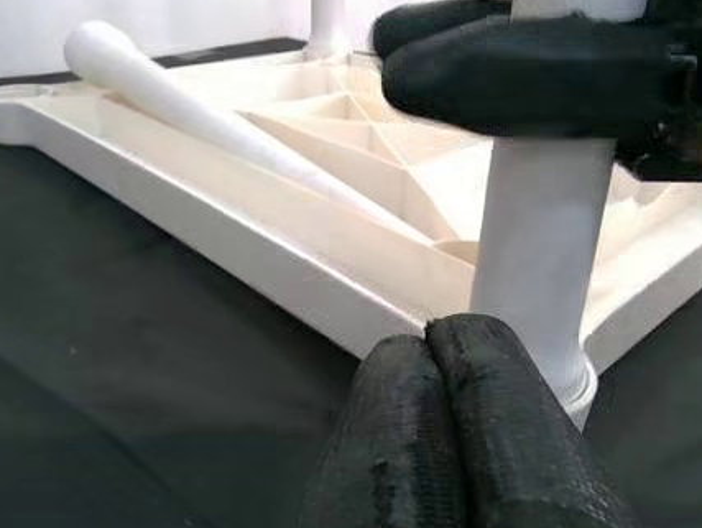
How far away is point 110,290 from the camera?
13.91 inches

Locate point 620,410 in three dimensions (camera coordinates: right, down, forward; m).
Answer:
(0.116, 0.063, 0.282)

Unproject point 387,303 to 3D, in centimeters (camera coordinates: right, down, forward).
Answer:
(1.4, 1.5, 26.1)

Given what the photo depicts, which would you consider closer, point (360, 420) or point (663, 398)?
point (360, 420)

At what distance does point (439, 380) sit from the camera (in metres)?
0.078

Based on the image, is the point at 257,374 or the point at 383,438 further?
the point at 257,374

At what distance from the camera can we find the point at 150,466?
0.250m

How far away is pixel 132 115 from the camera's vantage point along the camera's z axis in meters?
0.465

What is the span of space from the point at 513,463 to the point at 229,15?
0.842 meters

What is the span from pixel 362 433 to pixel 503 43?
4.30 inches

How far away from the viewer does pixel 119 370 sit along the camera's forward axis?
11.71 inches

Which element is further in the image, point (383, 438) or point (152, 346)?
point (152, 346)

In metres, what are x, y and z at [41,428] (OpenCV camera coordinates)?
(-0.120, 0.064, 0.267)

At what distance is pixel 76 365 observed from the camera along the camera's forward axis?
0.983 ft

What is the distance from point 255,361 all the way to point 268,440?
4.9 cm

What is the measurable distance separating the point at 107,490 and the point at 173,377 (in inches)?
2.46

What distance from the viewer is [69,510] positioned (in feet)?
0.760

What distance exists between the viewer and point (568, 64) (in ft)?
0.491

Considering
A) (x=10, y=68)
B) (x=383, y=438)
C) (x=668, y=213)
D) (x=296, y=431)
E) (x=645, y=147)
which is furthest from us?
(x=10, y=68)

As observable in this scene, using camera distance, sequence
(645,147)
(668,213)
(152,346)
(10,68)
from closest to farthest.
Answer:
1. (645,147)
2. (152,346)
3. (668,213)
4. (10,68)

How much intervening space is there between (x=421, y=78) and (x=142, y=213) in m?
0.285

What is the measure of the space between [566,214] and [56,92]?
412mm

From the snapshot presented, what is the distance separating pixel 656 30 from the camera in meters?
0.156
